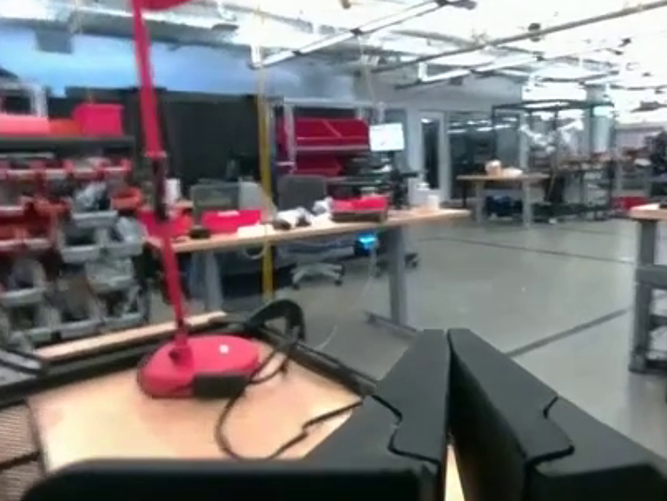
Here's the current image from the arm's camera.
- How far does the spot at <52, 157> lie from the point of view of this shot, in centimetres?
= 197.6
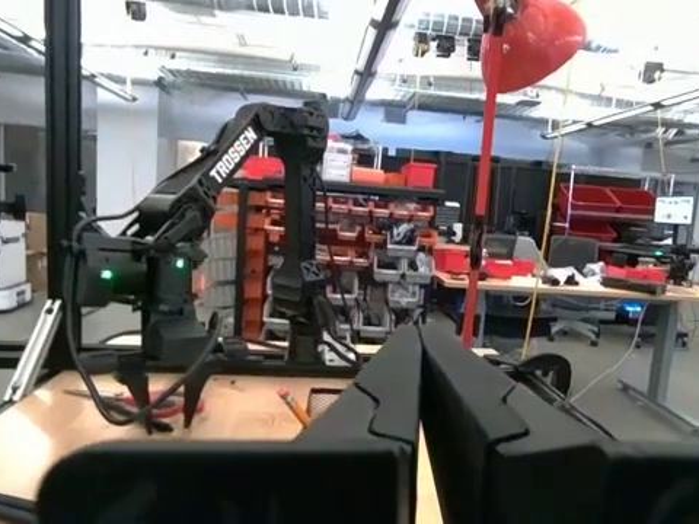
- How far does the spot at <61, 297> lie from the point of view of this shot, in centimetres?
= 66.9
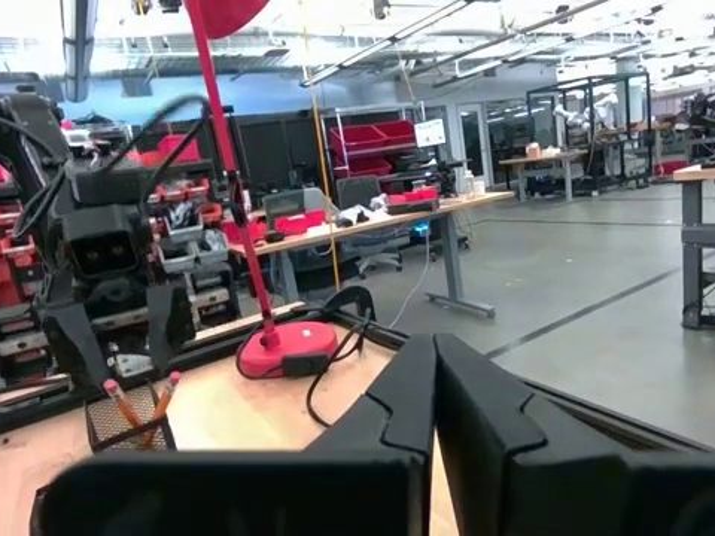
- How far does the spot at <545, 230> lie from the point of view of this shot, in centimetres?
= 472.0
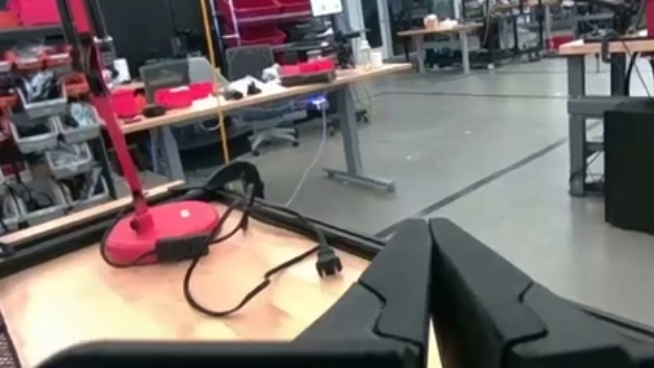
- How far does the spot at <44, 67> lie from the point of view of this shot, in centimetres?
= 192.7
